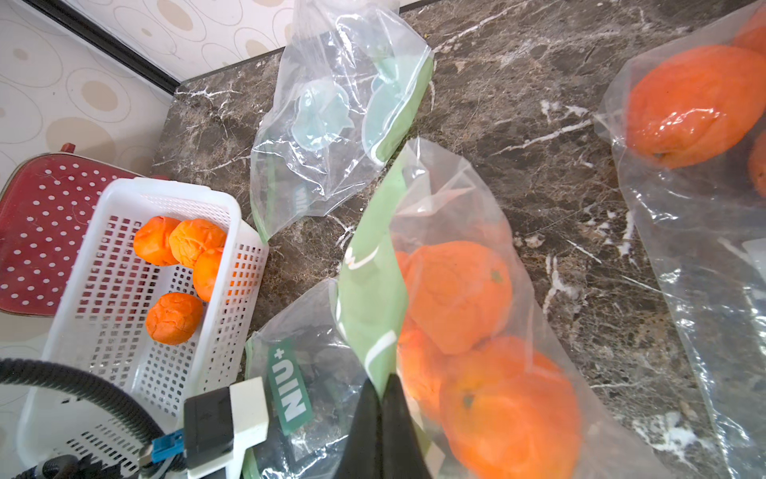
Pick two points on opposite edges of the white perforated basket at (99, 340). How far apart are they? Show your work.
True size ≈ 27.3 cm
Edge pixels: (73, 267), (247, 331)
Apparent size = √((247 - 73)² + (331 - 267)²) = 185 px
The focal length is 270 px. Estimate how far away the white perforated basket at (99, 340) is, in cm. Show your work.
Depth = focal length · true size / apparent size = 270 · 27.3 / 185 = 39.8 cm
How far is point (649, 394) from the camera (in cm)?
20.2
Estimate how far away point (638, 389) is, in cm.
20.5
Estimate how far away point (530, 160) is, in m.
0.274
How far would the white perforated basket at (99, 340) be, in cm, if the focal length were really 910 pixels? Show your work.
Depth = focal length · true size / apparent size = 910 · 27.3 / 185 = 134.3 cm
